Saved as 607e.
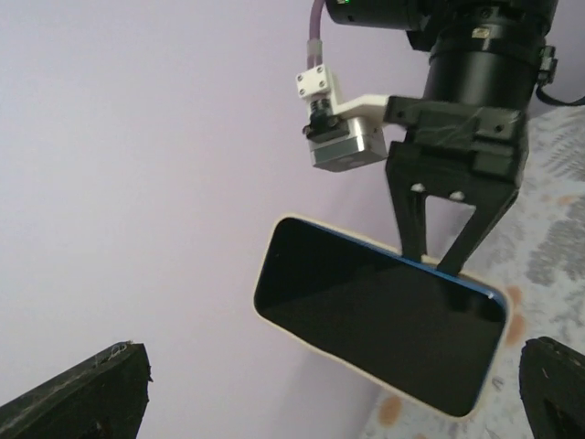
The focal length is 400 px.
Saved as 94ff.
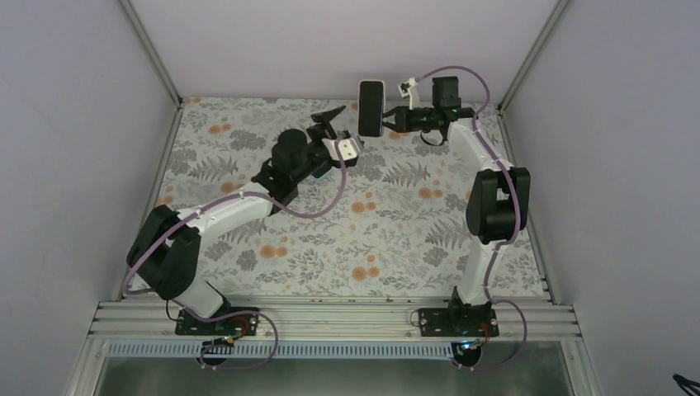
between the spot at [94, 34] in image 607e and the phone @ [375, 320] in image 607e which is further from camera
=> spot at [94, 34] in image 607e
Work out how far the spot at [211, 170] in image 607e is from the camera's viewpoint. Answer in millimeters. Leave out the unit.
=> 476
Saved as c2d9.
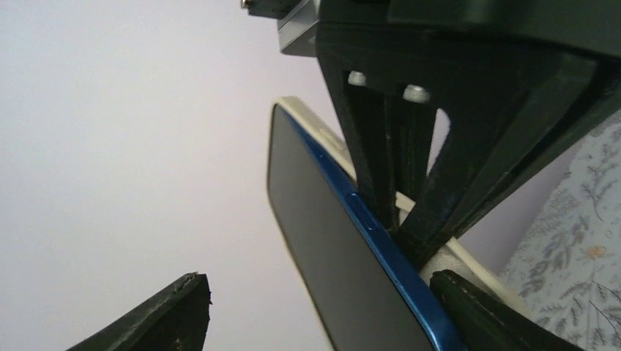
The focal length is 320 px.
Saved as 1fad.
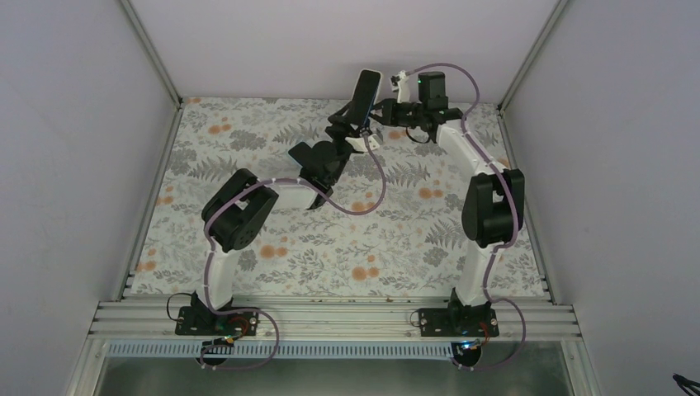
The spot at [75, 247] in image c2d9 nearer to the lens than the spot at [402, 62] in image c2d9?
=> No.
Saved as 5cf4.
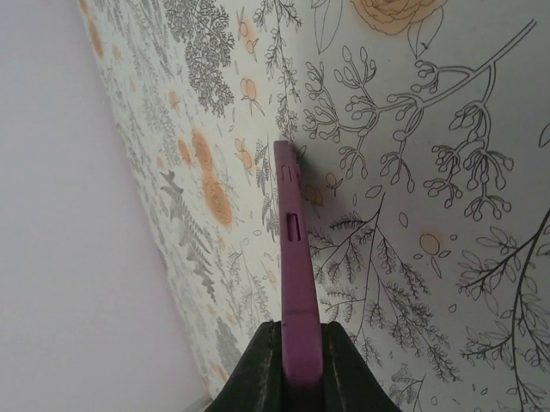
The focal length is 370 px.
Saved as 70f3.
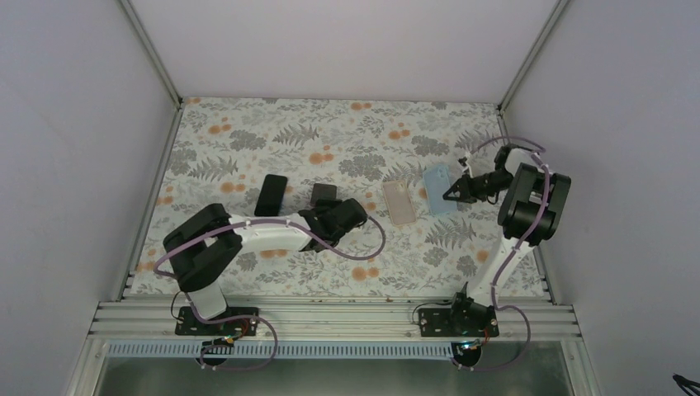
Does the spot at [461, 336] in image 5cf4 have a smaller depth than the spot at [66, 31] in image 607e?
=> Yes.
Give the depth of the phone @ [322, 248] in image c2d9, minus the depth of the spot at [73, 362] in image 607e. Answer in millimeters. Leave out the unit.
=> -261
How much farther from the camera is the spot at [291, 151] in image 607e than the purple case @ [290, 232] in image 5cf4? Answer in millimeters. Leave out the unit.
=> 415
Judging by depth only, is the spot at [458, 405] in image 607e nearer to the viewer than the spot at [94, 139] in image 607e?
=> Yes.
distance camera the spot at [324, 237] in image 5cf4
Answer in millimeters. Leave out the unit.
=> 198
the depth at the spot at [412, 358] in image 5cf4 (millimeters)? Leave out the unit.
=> 174
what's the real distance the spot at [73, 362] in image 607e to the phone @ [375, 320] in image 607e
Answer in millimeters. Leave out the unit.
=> 321
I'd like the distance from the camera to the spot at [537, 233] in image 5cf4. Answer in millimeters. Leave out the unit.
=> 106
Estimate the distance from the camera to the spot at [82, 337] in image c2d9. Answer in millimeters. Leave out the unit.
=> 363
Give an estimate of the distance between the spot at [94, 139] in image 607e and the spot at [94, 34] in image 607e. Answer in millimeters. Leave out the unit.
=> 118
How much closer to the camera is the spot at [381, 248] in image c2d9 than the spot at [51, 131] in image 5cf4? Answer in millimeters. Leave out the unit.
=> 366
